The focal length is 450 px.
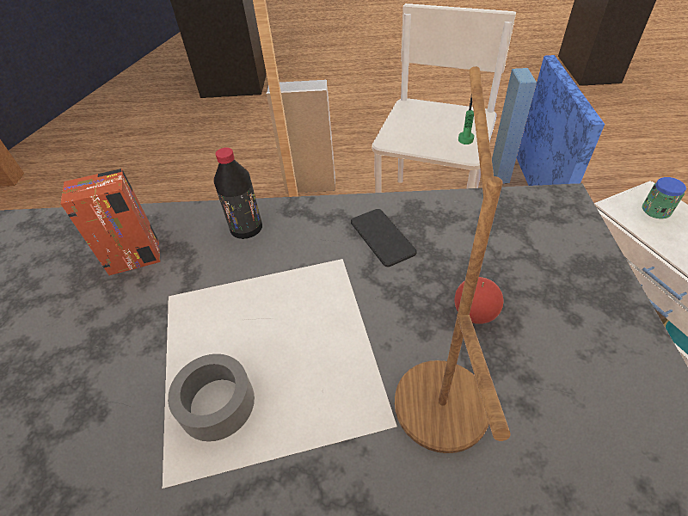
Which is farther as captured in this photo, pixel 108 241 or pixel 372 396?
pixel 108 241

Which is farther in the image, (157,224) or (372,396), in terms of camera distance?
(157,224)

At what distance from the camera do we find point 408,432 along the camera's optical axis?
1.992ft

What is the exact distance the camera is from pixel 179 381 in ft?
2.087

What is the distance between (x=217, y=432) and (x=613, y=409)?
54.2 cm

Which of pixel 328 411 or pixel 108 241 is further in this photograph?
pixel 108 241

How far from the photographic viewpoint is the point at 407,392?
0.643m

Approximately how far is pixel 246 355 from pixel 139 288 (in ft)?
0.854

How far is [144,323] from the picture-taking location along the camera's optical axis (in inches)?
30.19

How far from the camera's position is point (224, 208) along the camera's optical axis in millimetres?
843

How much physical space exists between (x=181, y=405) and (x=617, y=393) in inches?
23.85

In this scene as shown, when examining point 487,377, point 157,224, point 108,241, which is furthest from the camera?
point 157,224

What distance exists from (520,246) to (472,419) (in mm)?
363

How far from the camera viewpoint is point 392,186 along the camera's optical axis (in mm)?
2352

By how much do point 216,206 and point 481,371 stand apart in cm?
72.4

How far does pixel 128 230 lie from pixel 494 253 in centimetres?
65.3

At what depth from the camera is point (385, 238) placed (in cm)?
85.9

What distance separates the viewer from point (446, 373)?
564mm

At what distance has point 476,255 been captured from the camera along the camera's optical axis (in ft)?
1.320

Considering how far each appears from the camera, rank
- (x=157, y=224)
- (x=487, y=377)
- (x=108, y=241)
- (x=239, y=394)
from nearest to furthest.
1. (x=487, y=377)
2. (x=239, y=394)
3. (x=108, y=241)
4. (x=157, y=224)

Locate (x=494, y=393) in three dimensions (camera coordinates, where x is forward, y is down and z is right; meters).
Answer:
(0.364, 0.109, 0.121)

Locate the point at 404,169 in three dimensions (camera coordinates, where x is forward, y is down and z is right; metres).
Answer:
(2.439, -0.474, 0.326)

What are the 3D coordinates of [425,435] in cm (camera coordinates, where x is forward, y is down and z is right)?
(60.1, 23.5, 10.8)
